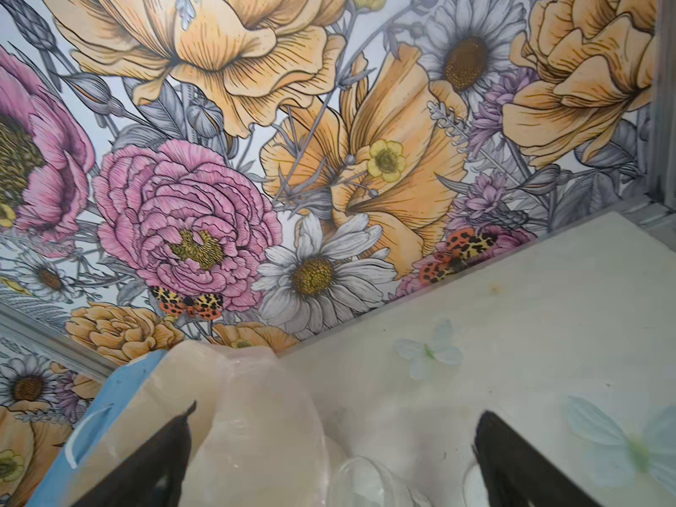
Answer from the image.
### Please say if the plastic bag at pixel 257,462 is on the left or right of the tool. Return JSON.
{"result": "left"}

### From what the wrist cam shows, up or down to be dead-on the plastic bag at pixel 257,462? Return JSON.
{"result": "down"}

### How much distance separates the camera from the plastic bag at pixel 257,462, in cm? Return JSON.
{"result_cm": 24.4}

